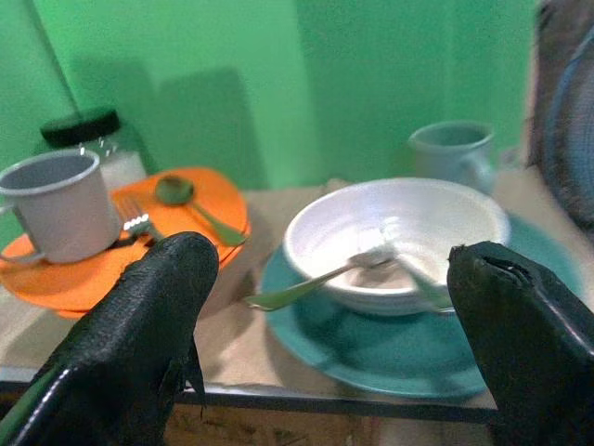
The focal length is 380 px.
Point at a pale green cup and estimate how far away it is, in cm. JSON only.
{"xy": [455, 153], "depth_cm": 37.2}
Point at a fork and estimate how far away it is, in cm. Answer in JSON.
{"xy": [320, 280], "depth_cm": 23.3}
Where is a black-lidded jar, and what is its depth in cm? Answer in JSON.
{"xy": [88, 139], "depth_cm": 46.5}
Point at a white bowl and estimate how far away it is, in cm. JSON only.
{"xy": [399, 233], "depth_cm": 34.3}
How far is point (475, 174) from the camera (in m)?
0.38
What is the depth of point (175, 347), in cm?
7.5
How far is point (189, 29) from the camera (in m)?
0.46
